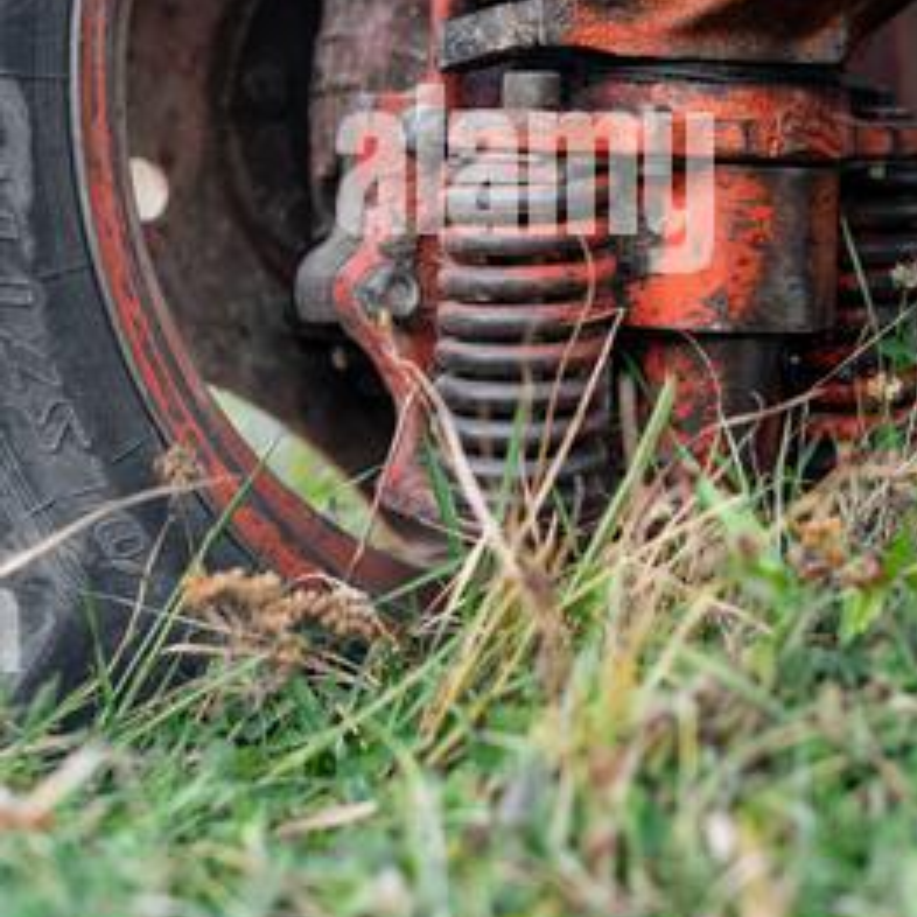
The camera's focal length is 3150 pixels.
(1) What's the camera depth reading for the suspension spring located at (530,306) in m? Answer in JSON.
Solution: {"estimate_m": 1.4}
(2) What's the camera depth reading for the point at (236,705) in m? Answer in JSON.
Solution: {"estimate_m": 1.4}
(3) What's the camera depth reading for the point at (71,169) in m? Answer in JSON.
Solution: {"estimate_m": 1.5}
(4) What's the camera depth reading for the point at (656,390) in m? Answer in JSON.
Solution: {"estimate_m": 1.5}
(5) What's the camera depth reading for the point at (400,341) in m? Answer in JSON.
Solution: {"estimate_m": 1.5}
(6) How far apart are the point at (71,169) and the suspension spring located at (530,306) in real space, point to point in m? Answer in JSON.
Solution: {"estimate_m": 0.2}
